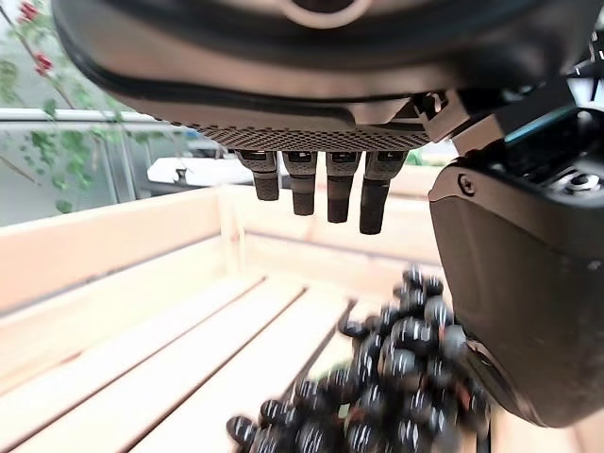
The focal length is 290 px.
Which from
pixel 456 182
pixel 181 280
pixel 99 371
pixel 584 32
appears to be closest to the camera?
pixel 584 32

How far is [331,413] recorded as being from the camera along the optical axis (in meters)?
0.17

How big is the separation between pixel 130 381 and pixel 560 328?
299mm

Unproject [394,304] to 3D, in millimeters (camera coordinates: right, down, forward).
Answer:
(59, 49, 214)

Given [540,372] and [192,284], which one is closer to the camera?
[540,372]

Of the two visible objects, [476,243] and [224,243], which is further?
[224,243]

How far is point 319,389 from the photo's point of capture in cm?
18.4

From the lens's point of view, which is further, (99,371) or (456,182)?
(99,371)

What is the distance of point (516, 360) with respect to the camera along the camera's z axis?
0.08 m

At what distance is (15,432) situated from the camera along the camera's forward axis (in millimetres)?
204

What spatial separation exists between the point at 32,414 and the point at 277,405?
0.20m

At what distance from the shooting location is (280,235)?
39.2 cm

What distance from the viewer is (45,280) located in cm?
24.7

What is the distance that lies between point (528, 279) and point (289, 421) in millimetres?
163

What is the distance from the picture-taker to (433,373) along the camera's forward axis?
16.2 centimetres

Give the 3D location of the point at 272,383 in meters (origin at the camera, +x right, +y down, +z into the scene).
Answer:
(-0.035, 0.120, 0.236)

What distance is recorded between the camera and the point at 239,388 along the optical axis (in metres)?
0.23

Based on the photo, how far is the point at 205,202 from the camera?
0.38 meters

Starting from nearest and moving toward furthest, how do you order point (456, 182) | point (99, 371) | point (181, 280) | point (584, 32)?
point (584, 32) < point (456, 182) < point (99, 371) < point (181, 280)

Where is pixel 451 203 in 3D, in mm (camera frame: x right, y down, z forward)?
(34, -9, 72)

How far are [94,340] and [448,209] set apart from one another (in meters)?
0.34

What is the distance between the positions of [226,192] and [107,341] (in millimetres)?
218

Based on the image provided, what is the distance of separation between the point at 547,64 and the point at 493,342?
0.07 m
